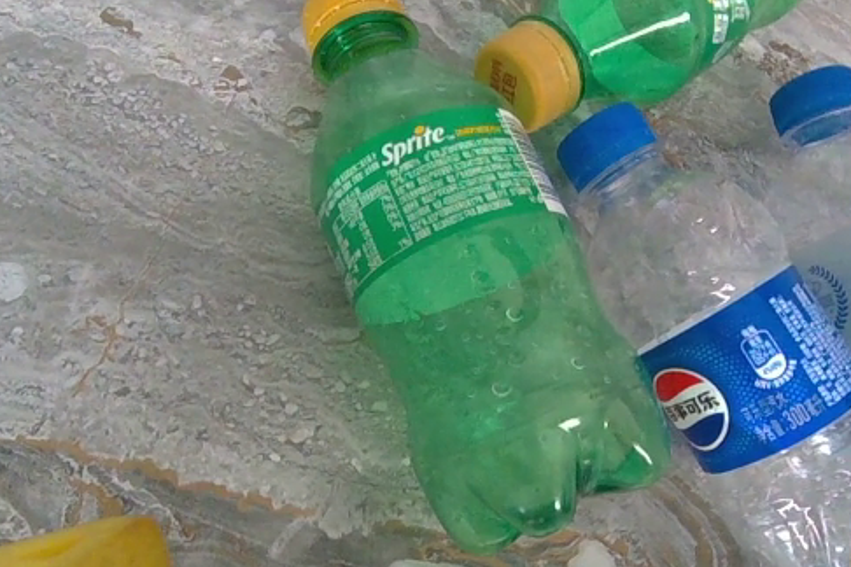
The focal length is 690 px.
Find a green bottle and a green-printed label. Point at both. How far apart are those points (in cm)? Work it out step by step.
Green bottle: pixel (533, 415), depth: about 14.7 cm
Green-printed label: pixel (459, 167), depth: about 16.0 cm
Gap across the image: about 5.8 cm
Depth gap = 16.0 - 14.7 = 1.3 cm
Total distance = sqrt(gap across the image^2 + depth gap^2) = sqrt(5.8^2 + 1.3^2) = 5.9 cm
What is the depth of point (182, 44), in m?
0.203
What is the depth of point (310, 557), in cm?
17.8
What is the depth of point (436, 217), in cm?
15.6
